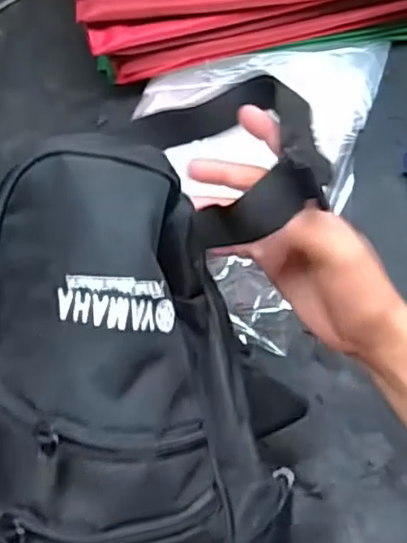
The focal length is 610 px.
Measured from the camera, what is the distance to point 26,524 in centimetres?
29.5

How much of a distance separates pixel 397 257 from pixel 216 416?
272 mm

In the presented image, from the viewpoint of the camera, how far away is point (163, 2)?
0.56 meters

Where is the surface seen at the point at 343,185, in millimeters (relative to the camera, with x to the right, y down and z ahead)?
(133, -82, 572)

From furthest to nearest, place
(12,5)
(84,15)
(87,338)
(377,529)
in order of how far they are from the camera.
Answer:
(12,5), (84,15), (377,529), (87,338)

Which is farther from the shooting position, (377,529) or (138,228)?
(377,529)

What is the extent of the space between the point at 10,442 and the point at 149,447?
62mm

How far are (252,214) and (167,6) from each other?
351 millimetres

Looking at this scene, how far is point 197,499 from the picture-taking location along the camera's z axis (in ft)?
1.03

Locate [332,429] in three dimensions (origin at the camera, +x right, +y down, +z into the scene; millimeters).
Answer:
(98, 118, 476)

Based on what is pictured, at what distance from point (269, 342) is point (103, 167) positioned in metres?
0.27

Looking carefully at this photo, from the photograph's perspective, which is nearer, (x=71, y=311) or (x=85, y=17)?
(x=71, y=311)

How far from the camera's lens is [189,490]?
1.017 feet

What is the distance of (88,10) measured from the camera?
55.4cm

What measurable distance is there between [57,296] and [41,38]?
1.714 ft

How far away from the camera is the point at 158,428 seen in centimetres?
29.5

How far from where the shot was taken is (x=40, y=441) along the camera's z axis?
28.8 centimetres

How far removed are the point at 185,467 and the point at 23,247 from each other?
0.13 metres

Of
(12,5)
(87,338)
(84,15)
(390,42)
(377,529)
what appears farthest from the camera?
(12,5)

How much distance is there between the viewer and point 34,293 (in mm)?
289

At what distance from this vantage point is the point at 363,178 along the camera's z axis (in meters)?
0.58

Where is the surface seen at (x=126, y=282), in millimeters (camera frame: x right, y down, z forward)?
(-34, 4, 282)
